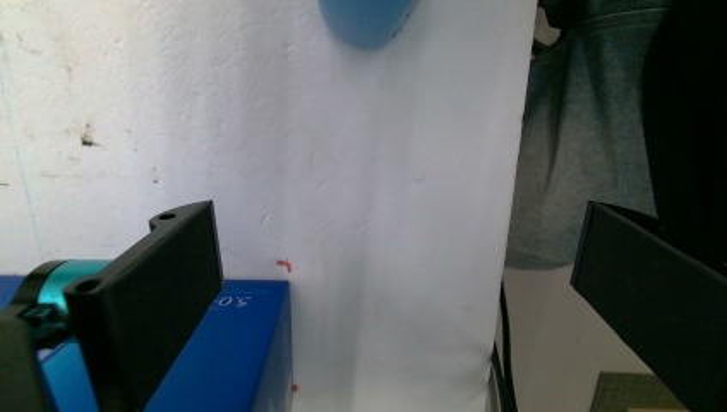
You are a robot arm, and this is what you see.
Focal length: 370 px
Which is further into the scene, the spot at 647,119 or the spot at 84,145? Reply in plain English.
The spot at 647,119, by depth.
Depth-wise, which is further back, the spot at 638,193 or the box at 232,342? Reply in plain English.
The spot at 638,193 is more distant.
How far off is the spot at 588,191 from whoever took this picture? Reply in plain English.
Roughly 12.2 inches from the viewpoint.
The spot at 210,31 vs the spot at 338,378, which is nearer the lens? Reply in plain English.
The spot at 210,31 is closer.
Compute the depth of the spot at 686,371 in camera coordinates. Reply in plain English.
2.6 inches.
